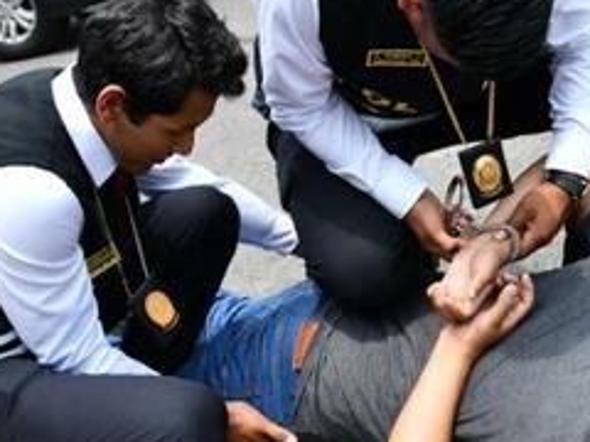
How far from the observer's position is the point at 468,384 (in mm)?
2105

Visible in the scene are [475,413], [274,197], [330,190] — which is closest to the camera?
[475,413]

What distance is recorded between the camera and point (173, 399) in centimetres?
211

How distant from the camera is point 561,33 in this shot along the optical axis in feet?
7.75

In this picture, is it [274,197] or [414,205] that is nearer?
[414,205]

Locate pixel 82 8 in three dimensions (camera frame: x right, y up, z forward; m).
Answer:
(-1.37, 1.38, 7.27)

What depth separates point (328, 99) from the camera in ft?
8.08

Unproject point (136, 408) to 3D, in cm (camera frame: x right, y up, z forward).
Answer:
(-29, -34, 209)

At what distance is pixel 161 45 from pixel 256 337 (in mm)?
761

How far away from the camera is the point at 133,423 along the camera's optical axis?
6.81ft

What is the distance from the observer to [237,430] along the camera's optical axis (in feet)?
7.30

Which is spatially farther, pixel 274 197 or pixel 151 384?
pixel 274 197

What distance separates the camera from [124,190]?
2294 millimetres

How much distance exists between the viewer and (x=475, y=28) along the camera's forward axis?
6.21 feet

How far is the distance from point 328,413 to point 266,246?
0.63 m

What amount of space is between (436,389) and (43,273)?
0.74 metres

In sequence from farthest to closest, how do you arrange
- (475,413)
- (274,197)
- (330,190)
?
(274,197)
(330,190)
(475,413)

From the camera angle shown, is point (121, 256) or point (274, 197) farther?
point (274, 197)

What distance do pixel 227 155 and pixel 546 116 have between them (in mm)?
2324

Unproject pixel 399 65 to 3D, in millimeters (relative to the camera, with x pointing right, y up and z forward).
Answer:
(224, 334, 2380)

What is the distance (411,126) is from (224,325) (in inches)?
25.5

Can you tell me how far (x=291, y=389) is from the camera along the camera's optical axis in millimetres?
2376

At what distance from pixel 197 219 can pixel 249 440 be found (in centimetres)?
54
